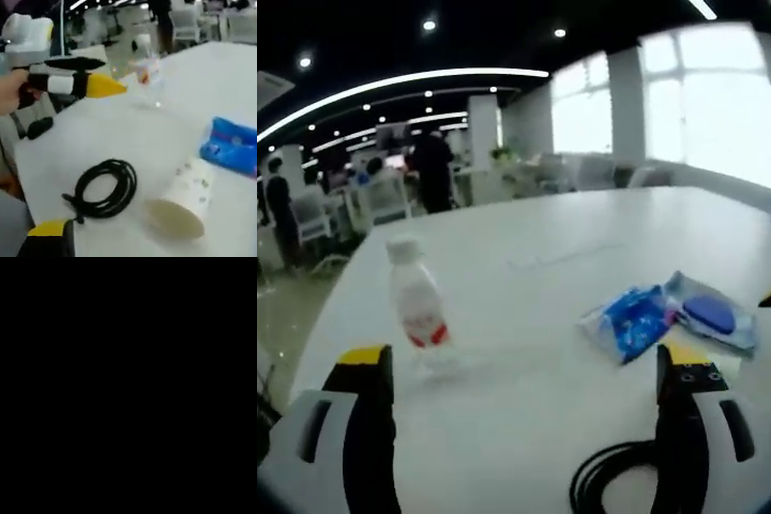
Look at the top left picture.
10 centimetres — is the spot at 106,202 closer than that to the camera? no
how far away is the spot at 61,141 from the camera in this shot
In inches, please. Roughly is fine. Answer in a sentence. The spot at 61,141 appears at a camera distance of 18 inches.
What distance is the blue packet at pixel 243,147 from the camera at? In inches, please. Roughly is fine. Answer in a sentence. Looking through the camera, the blue packet at pixel 243,147 is about 10 inches away.
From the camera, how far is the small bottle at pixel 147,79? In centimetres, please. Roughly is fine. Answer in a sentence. The small bottle at pixel 147,79 is at a depth of 41 centimetres.
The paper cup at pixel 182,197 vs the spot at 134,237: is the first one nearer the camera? yes
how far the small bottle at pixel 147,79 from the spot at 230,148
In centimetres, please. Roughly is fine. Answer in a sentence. The 3D distance between the small bottle at pixel 147,79 and the spot at 230,148 comes to 24 centimetres.
